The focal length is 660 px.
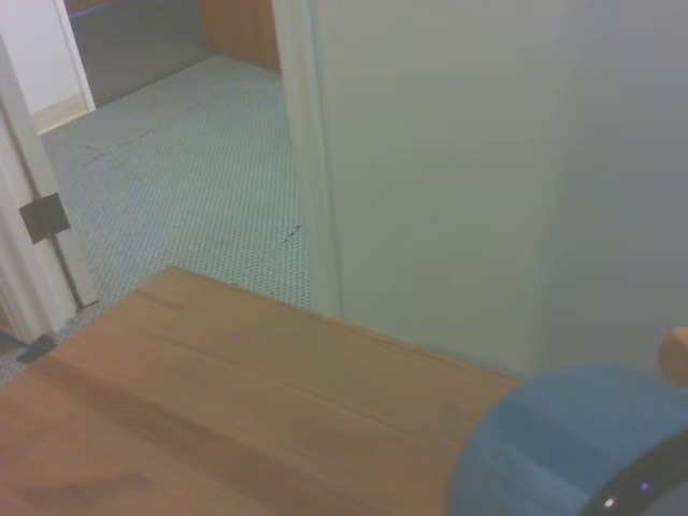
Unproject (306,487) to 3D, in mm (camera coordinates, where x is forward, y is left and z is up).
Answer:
(394, 21, -135)

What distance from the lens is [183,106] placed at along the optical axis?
10.660 ft

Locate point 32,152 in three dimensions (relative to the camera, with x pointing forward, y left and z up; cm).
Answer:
(172.5, 79.9, 28.3)

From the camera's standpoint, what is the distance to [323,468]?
405 millimetres

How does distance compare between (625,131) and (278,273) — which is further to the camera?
(278,273)

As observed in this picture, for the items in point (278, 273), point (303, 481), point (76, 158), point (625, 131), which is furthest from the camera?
point (76, 158)

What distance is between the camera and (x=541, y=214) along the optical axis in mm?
743

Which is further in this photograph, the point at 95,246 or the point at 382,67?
the point at 95,246

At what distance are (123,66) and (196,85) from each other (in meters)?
0.542

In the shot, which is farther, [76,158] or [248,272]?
[76,158]

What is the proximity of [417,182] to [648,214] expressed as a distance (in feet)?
0.861

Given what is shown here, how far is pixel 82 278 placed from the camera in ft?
6.321

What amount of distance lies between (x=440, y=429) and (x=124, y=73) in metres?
3.600

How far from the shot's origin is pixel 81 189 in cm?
260.0

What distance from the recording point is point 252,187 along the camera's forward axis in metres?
2.501

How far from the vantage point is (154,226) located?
2316mm

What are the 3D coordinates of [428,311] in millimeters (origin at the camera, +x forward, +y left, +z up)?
(921, -120, -70)

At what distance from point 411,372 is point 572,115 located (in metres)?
0.348

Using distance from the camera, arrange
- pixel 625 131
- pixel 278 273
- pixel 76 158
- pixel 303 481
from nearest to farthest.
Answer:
pixel 303 481 → pixel 625 131 → pixel 278 273 → pixel 76 158

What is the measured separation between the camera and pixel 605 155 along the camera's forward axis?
0.668 meters

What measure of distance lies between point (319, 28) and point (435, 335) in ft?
1.451

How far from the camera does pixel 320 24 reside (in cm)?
76.9

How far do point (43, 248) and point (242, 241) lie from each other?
621 millimetres
